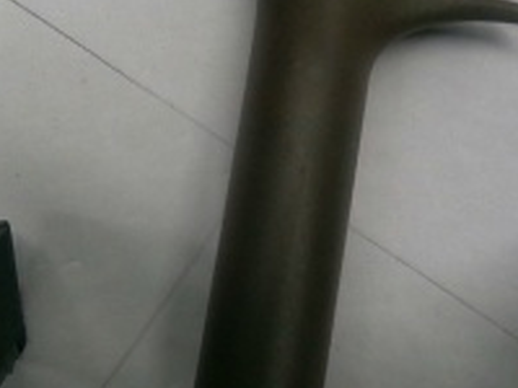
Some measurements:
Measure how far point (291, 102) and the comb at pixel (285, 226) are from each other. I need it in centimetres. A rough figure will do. 2 cm
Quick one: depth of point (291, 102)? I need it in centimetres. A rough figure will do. 8 cm
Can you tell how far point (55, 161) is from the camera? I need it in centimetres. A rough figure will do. 10 cm
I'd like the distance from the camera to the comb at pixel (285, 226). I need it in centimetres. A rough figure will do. 8 cm
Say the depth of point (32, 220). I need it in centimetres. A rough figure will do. 10 cm
